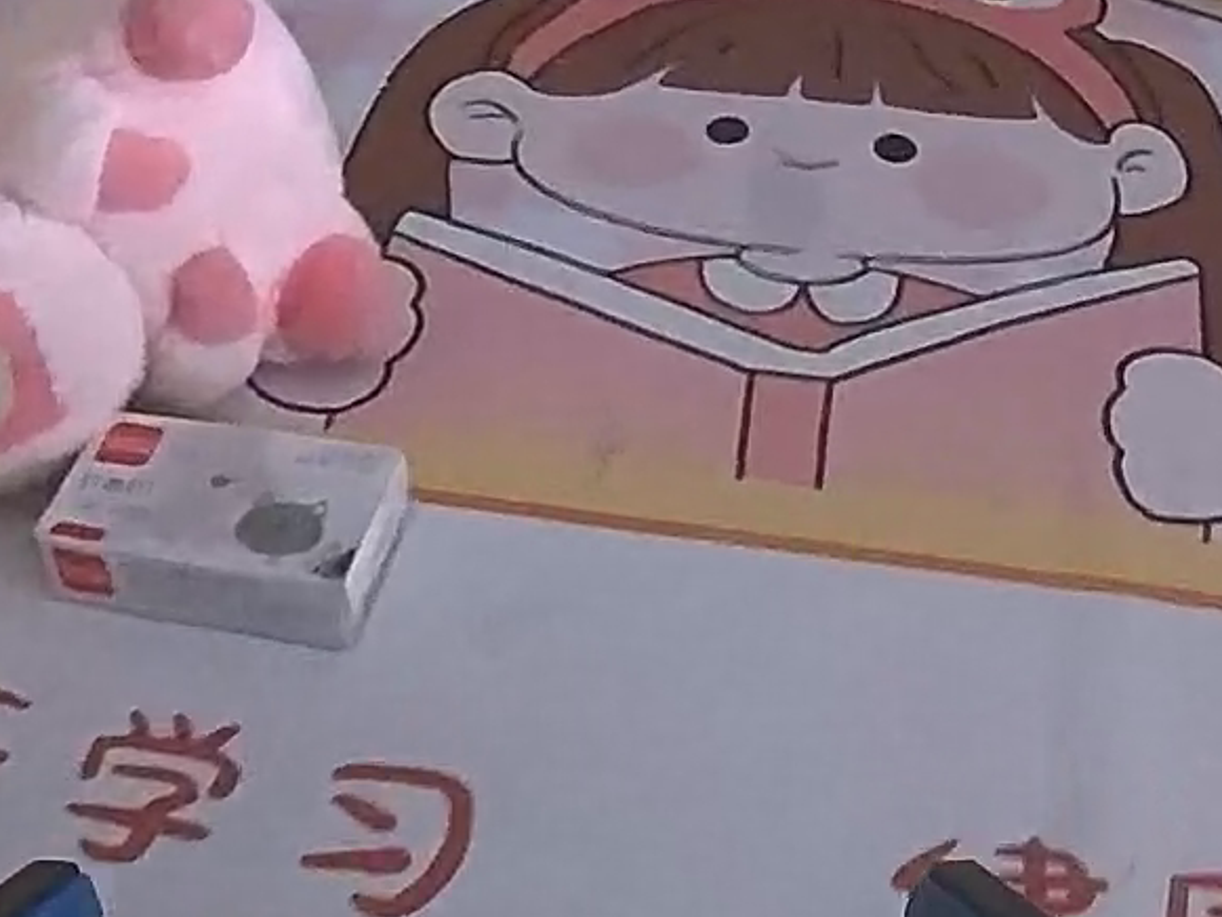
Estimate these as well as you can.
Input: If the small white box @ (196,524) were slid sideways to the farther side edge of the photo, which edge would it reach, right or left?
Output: Right
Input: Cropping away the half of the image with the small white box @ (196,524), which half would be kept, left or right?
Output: Right
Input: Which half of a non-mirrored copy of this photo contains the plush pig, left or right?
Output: Left
